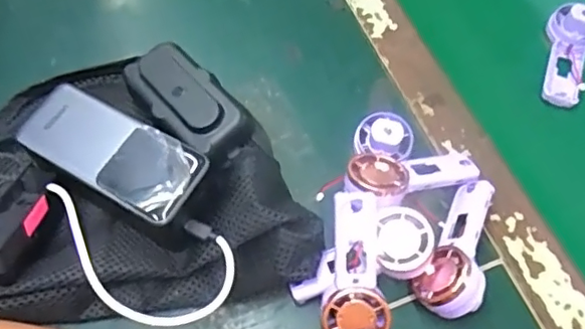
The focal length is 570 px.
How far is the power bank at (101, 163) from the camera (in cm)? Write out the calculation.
Opposite edges: (37, 105), (188, 197)
Physical span ≈ 11.3 cm
Span in pixels = √((188 - 37)² + (197 - 105)²) = 177 px
Depth = focal length · physical span / span in pixels = 570 · 11.3 / 177 = 36.4 cm
